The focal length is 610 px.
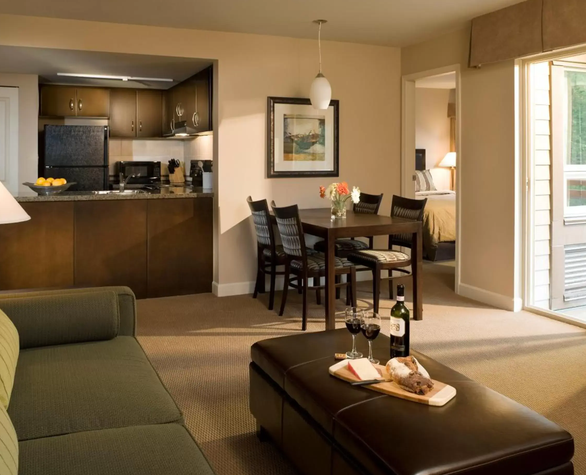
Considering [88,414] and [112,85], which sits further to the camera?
[112,85]

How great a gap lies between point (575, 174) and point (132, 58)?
3.92 meters

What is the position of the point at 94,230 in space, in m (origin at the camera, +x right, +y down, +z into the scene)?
(-1.78, -0.07, 5.39)

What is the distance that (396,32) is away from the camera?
5.70 m

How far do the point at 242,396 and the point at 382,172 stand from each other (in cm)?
381

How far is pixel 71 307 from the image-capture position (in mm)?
2555

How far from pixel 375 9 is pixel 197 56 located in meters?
1.65

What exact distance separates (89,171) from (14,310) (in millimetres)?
4886

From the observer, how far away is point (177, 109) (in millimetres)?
6998

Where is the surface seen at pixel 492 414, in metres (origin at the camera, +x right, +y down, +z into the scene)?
(0.63, 0.56, 1.91)

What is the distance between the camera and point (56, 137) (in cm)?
684

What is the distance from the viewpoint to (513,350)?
4.06m

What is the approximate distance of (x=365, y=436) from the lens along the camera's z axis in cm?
180

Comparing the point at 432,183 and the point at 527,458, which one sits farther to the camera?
the point at 432,183

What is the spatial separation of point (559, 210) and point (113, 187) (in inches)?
201

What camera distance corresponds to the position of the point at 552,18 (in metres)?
4.55

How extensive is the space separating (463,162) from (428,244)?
230cm

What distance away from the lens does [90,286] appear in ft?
11.3

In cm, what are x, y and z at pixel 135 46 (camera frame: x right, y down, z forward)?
(-137, -166, 529)

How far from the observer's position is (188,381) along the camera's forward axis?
3461 mm

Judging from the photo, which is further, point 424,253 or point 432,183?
point 432,183

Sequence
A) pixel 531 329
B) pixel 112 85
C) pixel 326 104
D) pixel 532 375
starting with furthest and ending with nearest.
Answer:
pixel 112 85, pixel 326 104, pixel 531 329, pixel 532 375

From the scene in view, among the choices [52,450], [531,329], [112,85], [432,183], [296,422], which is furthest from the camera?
[432,183]
